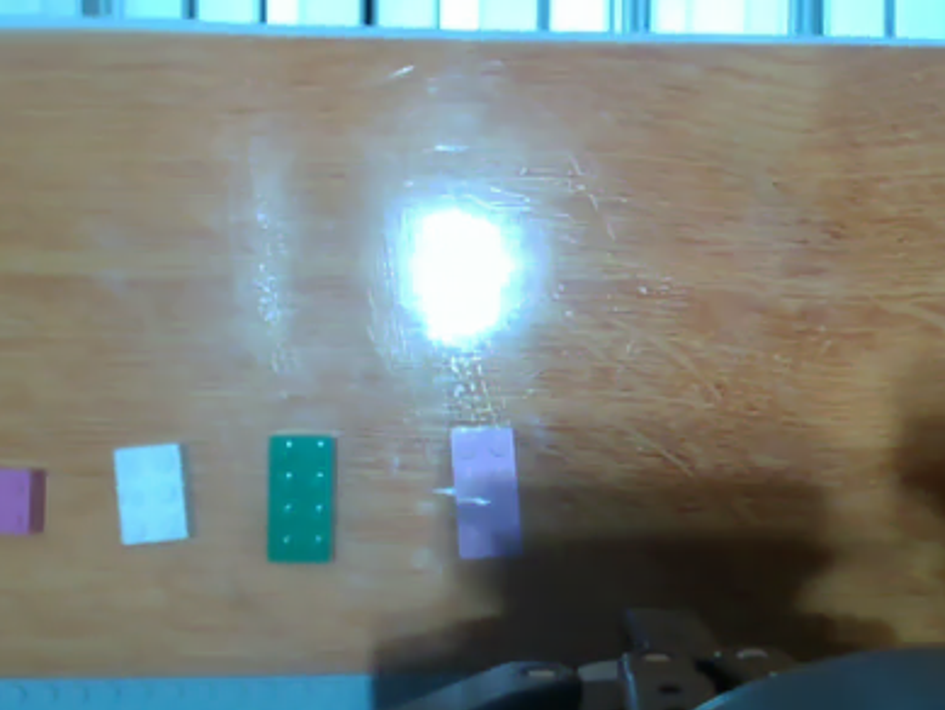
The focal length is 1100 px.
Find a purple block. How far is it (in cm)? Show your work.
Position in the image: (479, 443)
Edge pixels: (482, 429), (490, 555)
Apparent span = √((490 - 482)² + (555 - 429)²) = 126 px
Real span ≈ 3.2 cm
Distance from the camera = focal length × real span / apparent span = 1100 × 3.2 / 126 = 27.9 cm
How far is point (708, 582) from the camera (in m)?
0.285
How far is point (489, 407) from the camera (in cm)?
28.4
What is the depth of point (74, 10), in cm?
28.6
